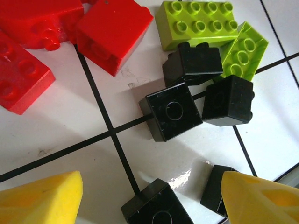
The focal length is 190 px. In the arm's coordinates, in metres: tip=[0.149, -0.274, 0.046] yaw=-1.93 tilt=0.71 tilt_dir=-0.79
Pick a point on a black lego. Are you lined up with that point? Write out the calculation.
Black lego: pixel (156, 206)
Going straight down, the gripper lands at: (132, 170)
Offset right in the picture ~ 0.009 m
Offset up in the picture ~ -0.018 m
Picture right, in the arm's axes = (cos(yaw), sin(yaw)) = (cos(-1.93), sin(-1.93)) = (-0.352, -0.936)
Picture up, in the arm's axes = (-sin(yaw), cos(yaw)) = (0.936, -0.352)
Move = offset right * picture right + offset up * picture up = 0.009 * (-0.352, -0.936) + (-0.018) * (0.936, -0.352) = (-0.020, -0.002) m
New position = tip + move = (0.149, -0.274) + (-0.020, -0.002) = (0.129, -0.276) m
Distance to move = sqrt((-0.020)**2 + (-0.002)**2) = 0.02010 m
Lined up (within 0.02 m)? 0.02010 >= 0.02, so no
